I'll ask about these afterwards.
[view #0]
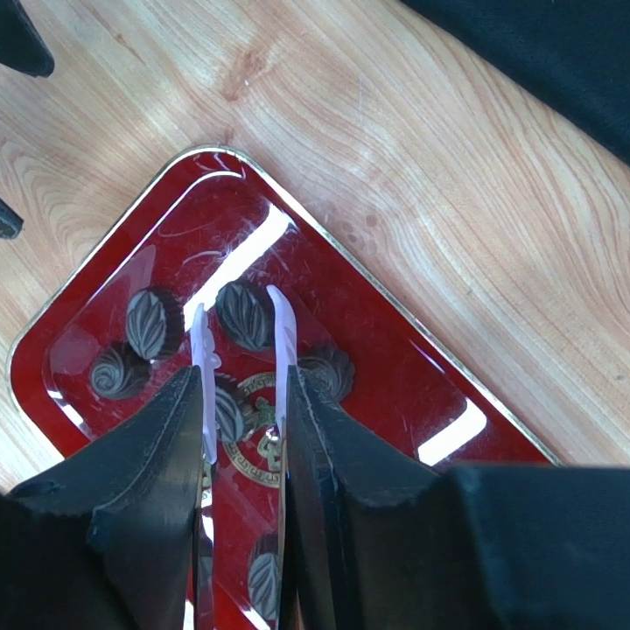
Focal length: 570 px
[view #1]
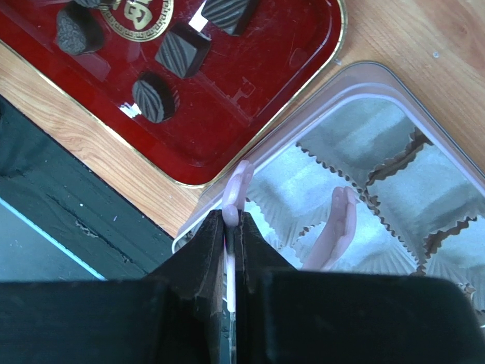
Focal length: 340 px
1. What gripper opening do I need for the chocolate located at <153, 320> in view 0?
Side to side, the width of the chocolate located at <153, 320> in view 0 is about 2.7 cm.
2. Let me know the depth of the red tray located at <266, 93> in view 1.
The camera depth at the red tray located at <266, 93> in view 1 is 22.0 cm.
